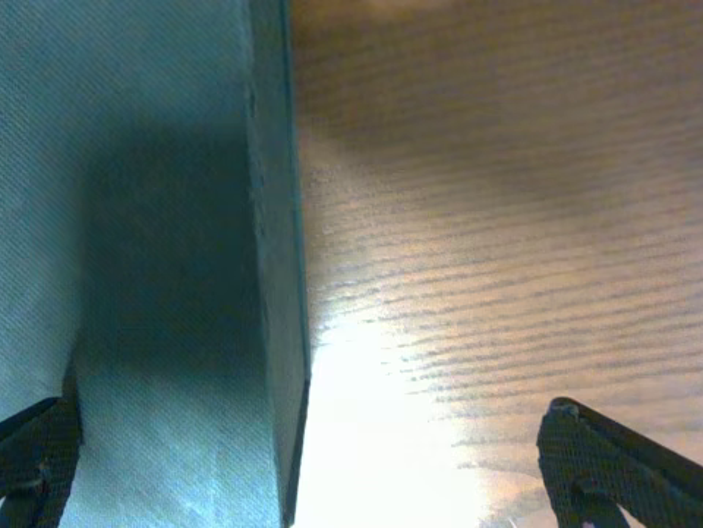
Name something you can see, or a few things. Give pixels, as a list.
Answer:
- container lid [32, 220]

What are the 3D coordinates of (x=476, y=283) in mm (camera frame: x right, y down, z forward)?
(45, 7, 180)

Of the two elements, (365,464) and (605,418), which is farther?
(365,464)

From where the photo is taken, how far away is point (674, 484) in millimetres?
70

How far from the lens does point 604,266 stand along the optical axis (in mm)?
181

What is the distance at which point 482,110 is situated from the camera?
0.559 ft

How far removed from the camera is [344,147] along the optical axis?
0.170 m

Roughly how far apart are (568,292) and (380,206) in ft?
0.250

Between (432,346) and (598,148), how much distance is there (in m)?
0.091

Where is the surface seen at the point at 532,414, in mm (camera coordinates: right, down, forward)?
(69, 57, 188)

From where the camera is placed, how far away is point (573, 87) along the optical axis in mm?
171

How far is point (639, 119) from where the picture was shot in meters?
0.173

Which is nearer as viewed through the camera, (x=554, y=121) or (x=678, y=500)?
(x=678, y=500)

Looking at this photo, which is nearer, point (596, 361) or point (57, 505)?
point (57, 505)

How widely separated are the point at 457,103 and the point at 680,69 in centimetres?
7.5

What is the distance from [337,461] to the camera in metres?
0.189

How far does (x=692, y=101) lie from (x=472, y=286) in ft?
0.316

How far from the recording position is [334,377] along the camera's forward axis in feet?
0.602
